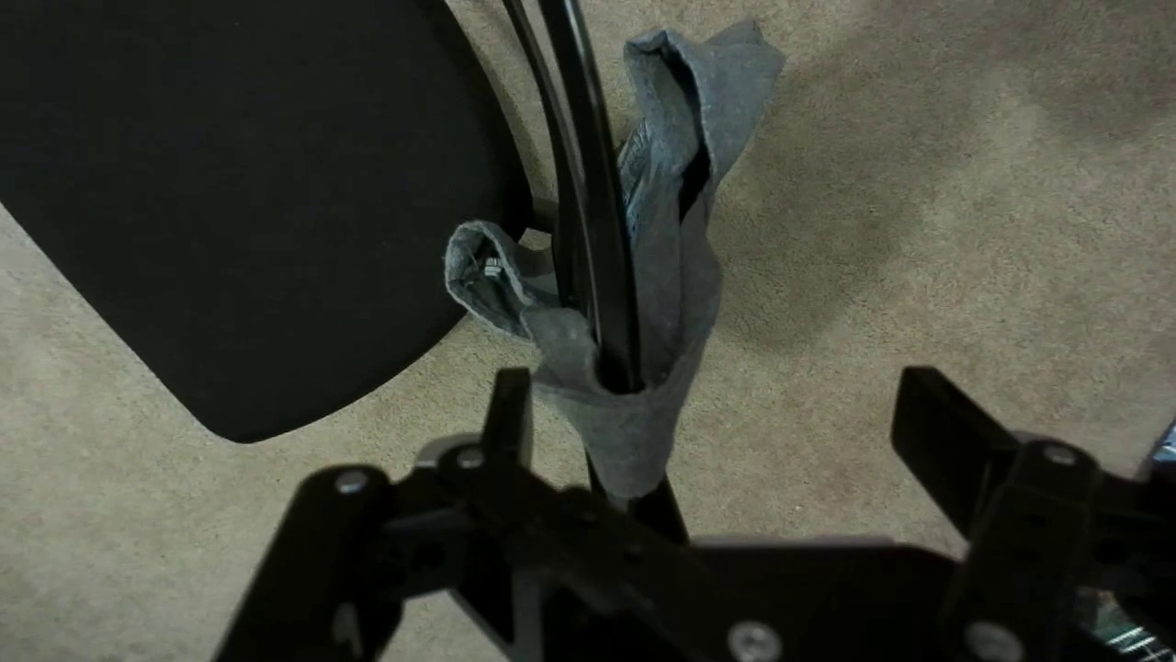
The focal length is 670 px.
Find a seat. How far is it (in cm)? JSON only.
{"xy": [249, 202], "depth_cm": 57.6}
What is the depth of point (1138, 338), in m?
1.060
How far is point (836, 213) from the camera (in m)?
1.031
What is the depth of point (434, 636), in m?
1.488
